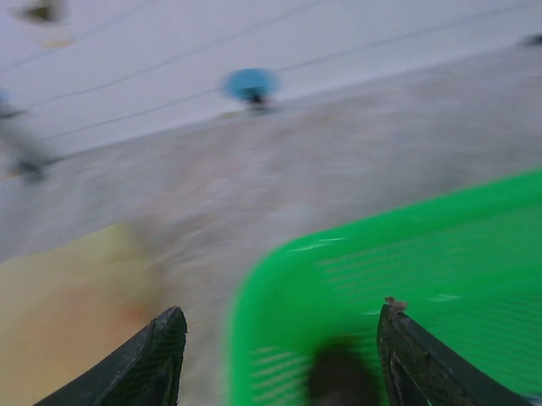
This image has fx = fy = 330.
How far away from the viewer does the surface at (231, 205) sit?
43.7cm
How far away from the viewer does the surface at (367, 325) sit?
27.8cm
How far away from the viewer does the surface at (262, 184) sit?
43.3cm
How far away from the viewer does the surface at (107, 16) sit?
46.2cm
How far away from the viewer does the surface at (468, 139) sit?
34.5cm
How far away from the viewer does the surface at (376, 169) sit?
37.3cm
